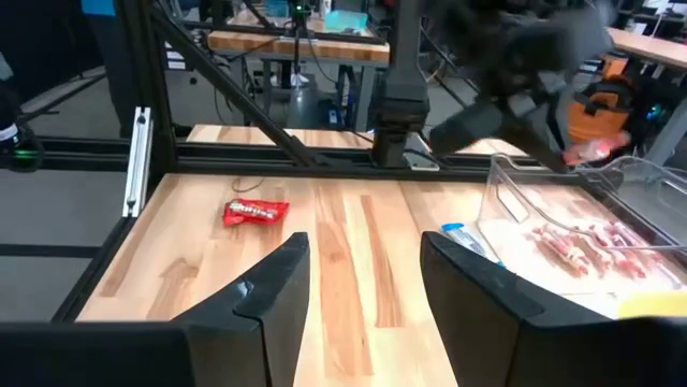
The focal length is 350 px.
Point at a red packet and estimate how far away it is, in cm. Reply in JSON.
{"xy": [253, 211], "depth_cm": 46.5}
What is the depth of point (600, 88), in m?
2.71
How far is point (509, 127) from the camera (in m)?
0.30
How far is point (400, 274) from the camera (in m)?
0.41
